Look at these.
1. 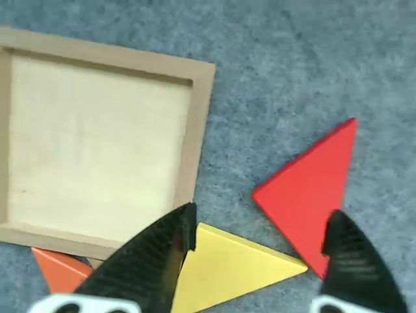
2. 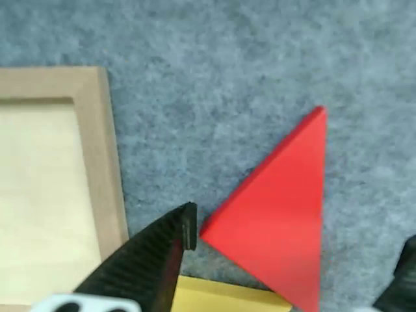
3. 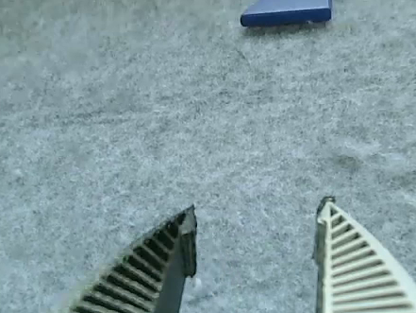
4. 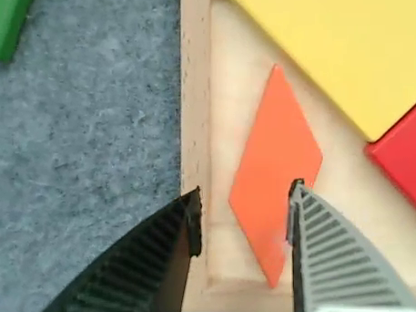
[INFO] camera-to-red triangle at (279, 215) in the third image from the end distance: 11.5 centimetres
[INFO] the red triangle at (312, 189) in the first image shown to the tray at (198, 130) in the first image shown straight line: 7.0 centimetres
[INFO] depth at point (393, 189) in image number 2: 11.9 centimetres
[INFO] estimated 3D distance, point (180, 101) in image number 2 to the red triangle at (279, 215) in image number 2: 5.8 centimetres
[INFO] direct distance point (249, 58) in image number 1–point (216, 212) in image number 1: 9.0 centimetres
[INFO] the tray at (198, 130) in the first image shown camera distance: 15.7 centimetres
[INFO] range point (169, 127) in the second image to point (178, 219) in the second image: 3.5 centimetres
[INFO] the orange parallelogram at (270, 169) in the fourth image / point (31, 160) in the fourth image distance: 8.6 centimetres
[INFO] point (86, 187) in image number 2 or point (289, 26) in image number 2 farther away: point (86, 187) in image number 2
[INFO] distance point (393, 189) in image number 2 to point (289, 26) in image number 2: 7.7 centimetres
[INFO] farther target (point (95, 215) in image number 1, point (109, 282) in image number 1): point (95, 215) in image number 1
